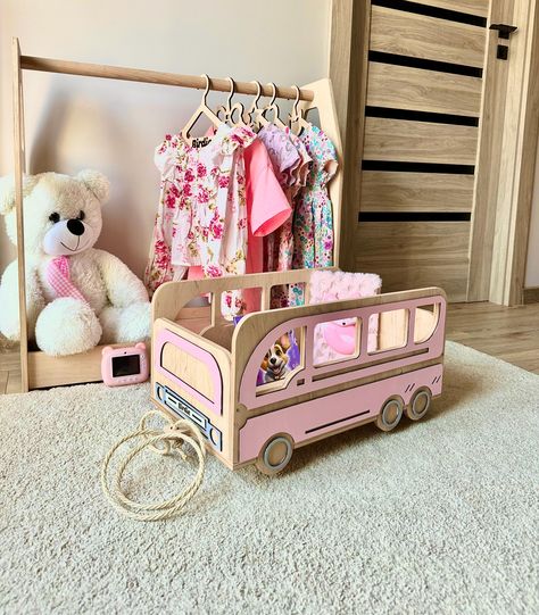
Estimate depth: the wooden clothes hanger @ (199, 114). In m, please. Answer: 2.172m, roughly.
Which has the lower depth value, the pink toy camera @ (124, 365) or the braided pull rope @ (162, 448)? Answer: The braided pull rope is the nearer one.
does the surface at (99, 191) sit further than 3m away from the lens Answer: No.
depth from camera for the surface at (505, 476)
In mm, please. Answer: 1578mm, roughly.
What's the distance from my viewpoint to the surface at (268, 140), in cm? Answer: 215.7cm, roughly.
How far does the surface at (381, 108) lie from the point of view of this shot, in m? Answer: Looks like 2.663m.
